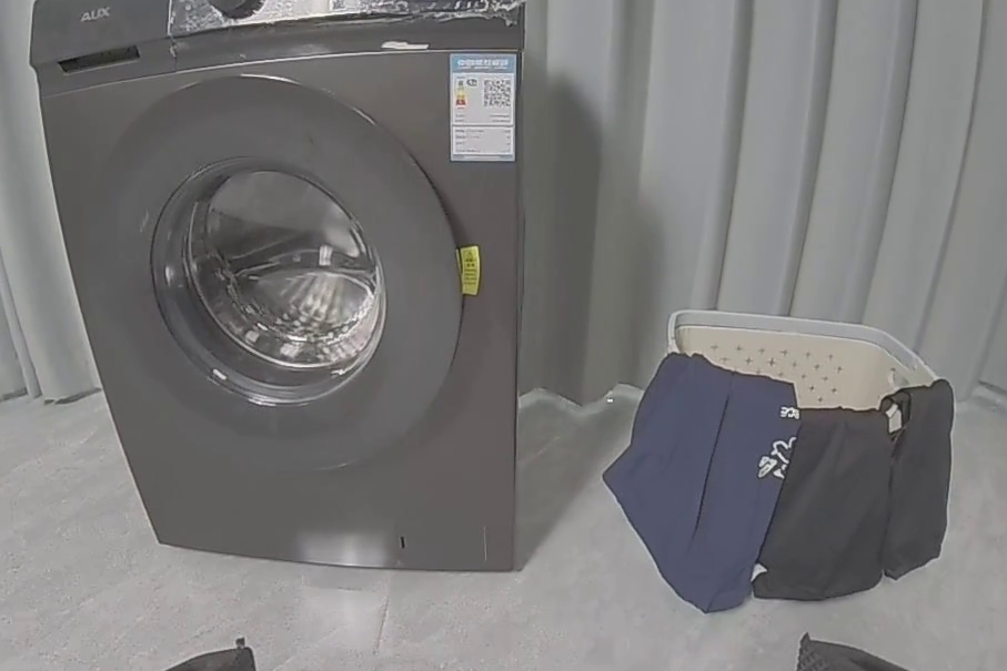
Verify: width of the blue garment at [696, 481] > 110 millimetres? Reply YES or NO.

YES.

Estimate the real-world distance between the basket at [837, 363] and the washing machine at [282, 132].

882 millimetres.

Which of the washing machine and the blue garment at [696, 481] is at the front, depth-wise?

The washing machine.

